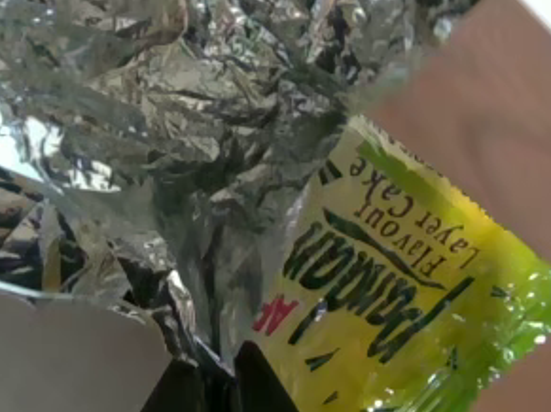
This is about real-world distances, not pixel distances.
The distance separating the point at [525, 361] and the point at [25, 324] is roughly 28 centimeters.
From where the picture was taken, the point at [445, 150] is about 37 centimeters away.
The point at [139, 382] is at a depth of 27 centimeters.
The direct distance between the point at [489, 409] and the point at [476, 152] works out to 15 centimeters.
From where the picture was taken, the point at [489, 409] is about 36 centimeters away.
